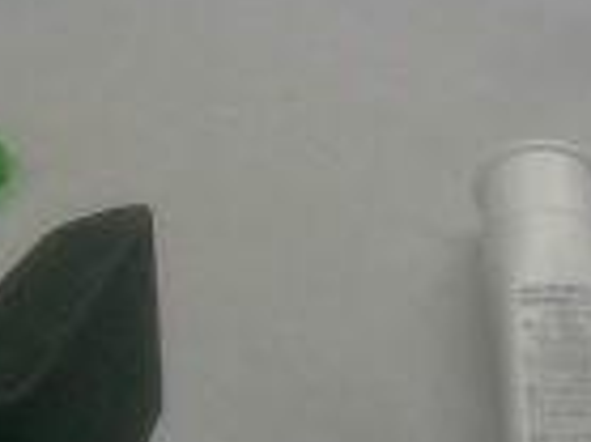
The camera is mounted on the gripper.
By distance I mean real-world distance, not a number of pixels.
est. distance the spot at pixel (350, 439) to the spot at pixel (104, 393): 9.7 centimeters
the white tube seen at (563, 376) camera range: 15.0 centimeters
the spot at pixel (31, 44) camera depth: 27.4 centimeters
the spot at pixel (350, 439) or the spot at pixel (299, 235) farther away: the spot at pixel (299, 235)
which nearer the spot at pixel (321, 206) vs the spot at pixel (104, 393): the spot at pixel (104, 393)
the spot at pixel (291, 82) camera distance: 25.0 centimeters
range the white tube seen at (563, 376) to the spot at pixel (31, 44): 18.9 centimeters
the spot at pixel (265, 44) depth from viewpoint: 26.4 centimeters
